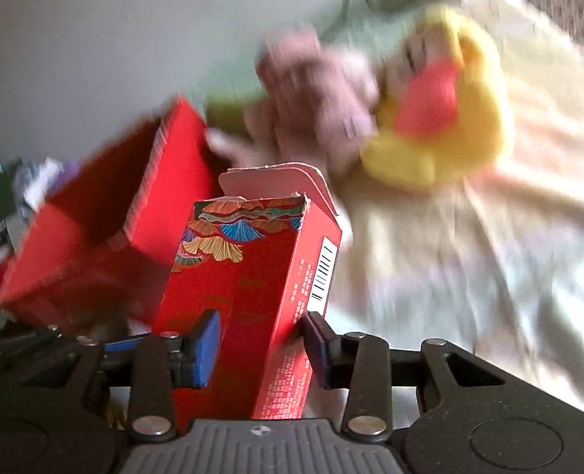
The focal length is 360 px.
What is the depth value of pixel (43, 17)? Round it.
Its depth is about 58 cm.

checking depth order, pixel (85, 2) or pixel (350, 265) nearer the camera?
Pixel (350, 265) sits closer.

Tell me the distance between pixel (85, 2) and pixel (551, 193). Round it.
About 86 cm.

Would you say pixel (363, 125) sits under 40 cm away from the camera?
yes

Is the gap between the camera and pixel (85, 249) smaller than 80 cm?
yes

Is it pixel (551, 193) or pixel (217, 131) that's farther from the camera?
It's pixel (217, 131).

